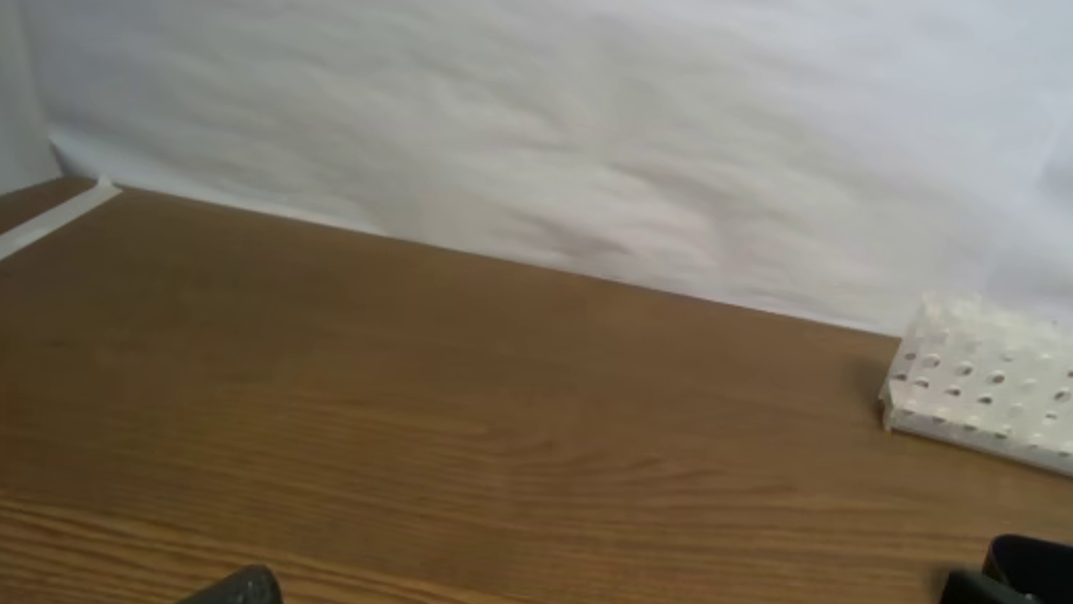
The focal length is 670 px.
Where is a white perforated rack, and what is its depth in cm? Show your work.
Position in the image: (1043, 394)
Edges: (1025, 460), (1062, 326)
Apparent size = sqrt((1062 - 1025)**2 + (460 - 326)**2) = 139 px
Physical size ~ 9.7 cm
Depth = focal length * physical size / apparent size = 670 * 9.7 / 139 = 46.8 cm
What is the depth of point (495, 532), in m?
0.343
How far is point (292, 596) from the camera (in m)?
0.292
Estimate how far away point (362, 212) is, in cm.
63.4
